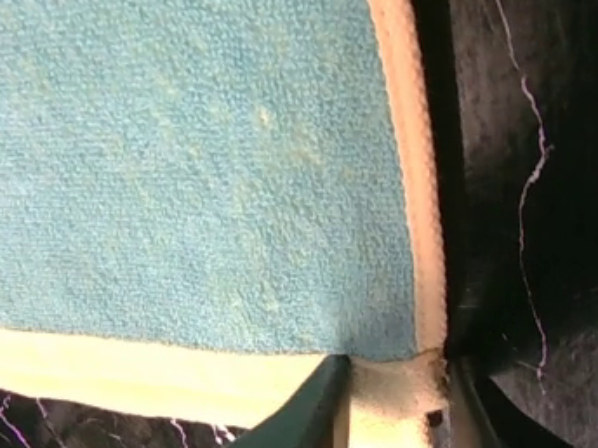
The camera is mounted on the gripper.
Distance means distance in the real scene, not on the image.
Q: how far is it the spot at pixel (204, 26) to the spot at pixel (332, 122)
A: 2.8 cm
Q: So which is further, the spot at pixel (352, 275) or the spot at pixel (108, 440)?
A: the spot at pixel (108, 440)
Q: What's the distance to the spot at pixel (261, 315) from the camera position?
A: 15.7 cm
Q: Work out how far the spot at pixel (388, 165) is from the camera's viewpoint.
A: 12.3 cm
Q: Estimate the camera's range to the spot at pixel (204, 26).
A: 12.8 cm
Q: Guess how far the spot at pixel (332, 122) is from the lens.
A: 12.4 cm
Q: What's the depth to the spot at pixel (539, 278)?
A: 12.5 cm
